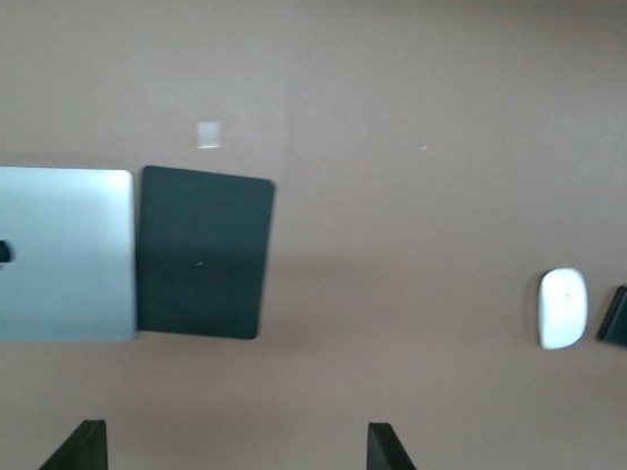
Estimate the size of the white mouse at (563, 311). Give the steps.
True size ≈ 11.1 cm
Opposite edges: (563, 268), (563, 347)
Size in pixels = 347 - 268 = 79 px
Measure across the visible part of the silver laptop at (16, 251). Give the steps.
True size ≈ 20.9 cm
Opposite edges: (16, 339), (17, 167)
Size in pixels = √((17 - 16)² + (339 - 167)²) = 172 px
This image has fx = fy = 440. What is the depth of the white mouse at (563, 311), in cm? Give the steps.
Distance from the camera = focal length × true size / size in pixels = 440 × 11.1 / 79 = 61.8 cm
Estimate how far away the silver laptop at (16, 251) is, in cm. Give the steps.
Distance from the camera = focal length × true size / size in pixels = 440 × 20.9 / 172 = 53.5 cm
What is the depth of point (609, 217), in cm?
59.0
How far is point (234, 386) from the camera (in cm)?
59.2
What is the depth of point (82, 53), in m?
0.49
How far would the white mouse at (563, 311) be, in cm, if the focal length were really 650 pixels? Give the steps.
Distance from the camera = focal length × true size / size in pixels = 650 × 11.1 / 79 = 91.3 cm
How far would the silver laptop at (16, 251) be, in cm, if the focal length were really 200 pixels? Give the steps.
Distance from the camera = focal length × true size / size in pixels = 200 × 20.9 / 172 = 24.3 cm
